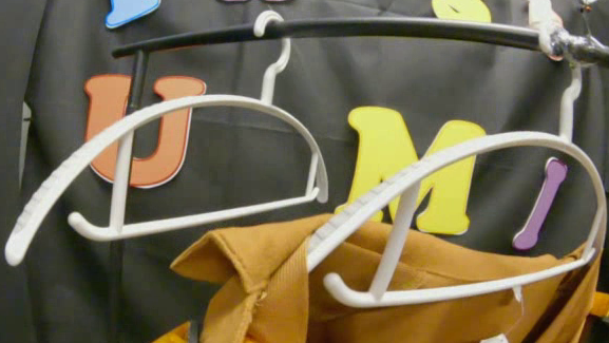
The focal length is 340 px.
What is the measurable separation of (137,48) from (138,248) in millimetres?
528

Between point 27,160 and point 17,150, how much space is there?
0.220 ft

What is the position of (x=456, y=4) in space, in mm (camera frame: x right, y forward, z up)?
(423, 702, 465)

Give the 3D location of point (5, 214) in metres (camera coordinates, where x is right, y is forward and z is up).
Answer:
(-0.674, 0.544, -0.115)

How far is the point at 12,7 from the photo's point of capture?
475 millimetres

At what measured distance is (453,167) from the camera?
69.7 centimetres

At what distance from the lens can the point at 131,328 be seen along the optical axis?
692 millimetres

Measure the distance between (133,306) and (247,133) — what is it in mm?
546

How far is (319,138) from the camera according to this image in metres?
0.696

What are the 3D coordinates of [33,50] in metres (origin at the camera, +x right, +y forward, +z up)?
(-0.625, 0.569, 0.353)

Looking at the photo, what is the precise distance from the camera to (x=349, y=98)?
2.282 feet

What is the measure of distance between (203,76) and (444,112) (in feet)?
1.780

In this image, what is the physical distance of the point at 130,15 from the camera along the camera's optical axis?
637mm

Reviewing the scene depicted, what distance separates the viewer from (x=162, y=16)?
0.651 meters

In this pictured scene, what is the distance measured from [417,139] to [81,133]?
2.506 ft

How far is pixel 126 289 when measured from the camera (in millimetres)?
668

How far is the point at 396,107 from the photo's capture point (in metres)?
0.703
